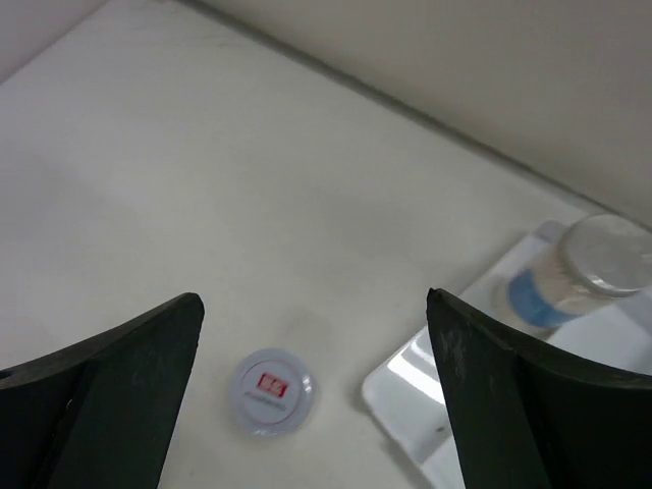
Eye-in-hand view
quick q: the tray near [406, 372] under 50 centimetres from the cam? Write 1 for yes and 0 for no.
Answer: 1
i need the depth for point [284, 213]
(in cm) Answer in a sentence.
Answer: The depth of point [284, 213] is 44.3 centimetres.
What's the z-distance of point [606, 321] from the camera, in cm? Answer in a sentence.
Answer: Seen from the camera, point [606, 321] lies at a depth of 38.9 centimetres.
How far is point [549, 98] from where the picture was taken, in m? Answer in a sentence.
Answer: Seen from the camera, point [549, 98] lies at a depth of 0.387 metres.
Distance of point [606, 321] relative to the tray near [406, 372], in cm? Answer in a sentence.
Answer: The distance of the tray near [406, 372] from point [606, 321] is about 20.5 centimetres.
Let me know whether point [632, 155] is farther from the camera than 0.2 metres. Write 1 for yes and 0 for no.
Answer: 1
